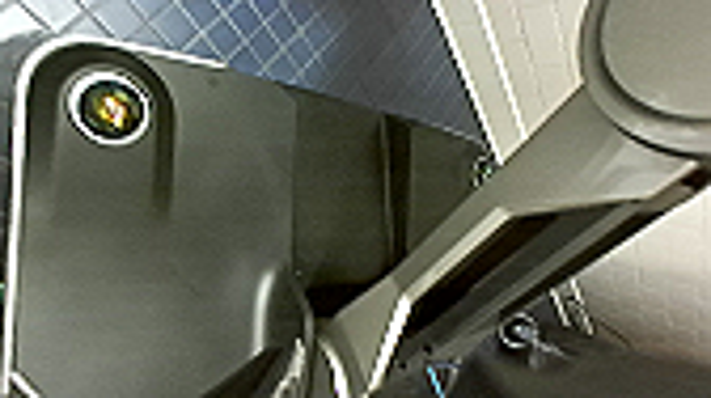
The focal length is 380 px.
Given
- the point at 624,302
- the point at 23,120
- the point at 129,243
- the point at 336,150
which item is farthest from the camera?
the point at 624,302

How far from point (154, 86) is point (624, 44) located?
1.066ft

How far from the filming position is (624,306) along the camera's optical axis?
1.472m

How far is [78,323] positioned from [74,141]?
0.139m

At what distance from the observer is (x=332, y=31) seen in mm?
721

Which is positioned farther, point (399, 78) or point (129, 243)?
point (399, 78)

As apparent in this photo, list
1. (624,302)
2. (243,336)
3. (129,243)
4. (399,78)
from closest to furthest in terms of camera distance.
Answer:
(129,243) < (243,336) < (399,78) < (624,302)

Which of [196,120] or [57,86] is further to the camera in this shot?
[196,120]

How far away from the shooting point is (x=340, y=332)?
0.369 metres

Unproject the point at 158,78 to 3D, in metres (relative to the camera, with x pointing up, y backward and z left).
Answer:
(0.109, -0.316, 0.160)

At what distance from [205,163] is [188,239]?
0.071 meters

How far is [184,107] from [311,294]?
25.3cm

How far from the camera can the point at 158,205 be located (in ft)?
1.061

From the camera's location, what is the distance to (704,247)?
1055 millimetres

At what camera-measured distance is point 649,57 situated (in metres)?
0.183

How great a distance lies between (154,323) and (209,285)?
5.4 centimetres

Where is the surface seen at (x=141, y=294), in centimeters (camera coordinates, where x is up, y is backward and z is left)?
(-7.2, -31.8, 17.5)

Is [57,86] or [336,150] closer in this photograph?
[57,86]

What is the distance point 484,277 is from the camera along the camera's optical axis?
293 millimetres

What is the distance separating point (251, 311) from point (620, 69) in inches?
13.64

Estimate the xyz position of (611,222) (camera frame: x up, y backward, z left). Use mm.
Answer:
(-8, -228, -159)

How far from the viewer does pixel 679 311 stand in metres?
1.317

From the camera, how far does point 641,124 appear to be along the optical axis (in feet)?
0.623
